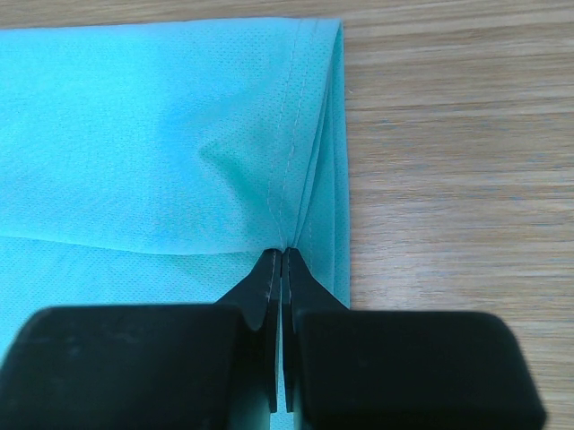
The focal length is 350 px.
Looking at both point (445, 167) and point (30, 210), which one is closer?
point (445, 167)

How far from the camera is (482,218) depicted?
0.469 ft

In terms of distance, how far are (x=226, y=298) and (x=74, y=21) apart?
0.480 ft

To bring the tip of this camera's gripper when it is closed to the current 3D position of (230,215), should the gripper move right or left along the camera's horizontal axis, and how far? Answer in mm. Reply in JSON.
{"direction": "left", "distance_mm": 22}

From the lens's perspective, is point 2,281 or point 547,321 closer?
point 547,321

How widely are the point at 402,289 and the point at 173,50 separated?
14.1cm

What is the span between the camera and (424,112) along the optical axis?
0.141 metres

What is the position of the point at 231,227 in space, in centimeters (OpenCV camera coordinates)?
(-2.5, 0.6, 15.5)

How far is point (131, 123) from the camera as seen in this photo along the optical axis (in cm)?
15.5

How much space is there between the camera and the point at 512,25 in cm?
13.4

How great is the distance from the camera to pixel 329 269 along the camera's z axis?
0.491 feet

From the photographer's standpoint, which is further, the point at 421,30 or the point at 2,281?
the point at 2,281

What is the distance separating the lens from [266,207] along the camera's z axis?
0.154m

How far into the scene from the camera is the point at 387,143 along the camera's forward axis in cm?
14.4

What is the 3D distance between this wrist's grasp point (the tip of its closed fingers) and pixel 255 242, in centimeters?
1.4

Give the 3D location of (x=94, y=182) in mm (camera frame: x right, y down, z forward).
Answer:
(-91, -15, 163)

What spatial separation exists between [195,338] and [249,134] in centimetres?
12.4

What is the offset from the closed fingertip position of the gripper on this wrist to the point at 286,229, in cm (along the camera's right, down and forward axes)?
(0.2, -1.1, 0.3)

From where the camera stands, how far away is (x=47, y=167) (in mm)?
165

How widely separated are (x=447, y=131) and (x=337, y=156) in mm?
45

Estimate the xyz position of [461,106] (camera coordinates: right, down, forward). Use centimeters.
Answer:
(6.9, -4.3, 13.9)

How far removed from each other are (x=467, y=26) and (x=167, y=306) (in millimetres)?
154

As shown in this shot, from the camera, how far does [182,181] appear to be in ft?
0.512

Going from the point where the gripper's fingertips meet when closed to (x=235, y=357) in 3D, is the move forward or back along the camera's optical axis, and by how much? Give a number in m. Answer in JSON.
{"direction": "back", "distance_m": 0.110}

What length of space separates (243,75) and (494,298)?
14.1 cm
